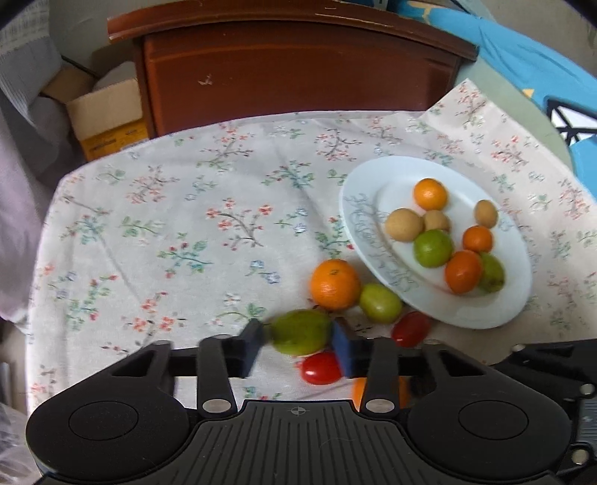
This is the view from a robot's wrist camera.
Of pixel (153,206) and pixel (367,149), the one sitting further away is pixel (367,149).
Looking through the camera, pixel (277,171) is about 0.26 metres away.
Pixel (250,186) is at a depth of 0.25 metres.
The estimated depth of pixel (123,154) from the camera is 0.26 metres.
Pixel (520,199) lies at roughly 0.30 metres from the camera.
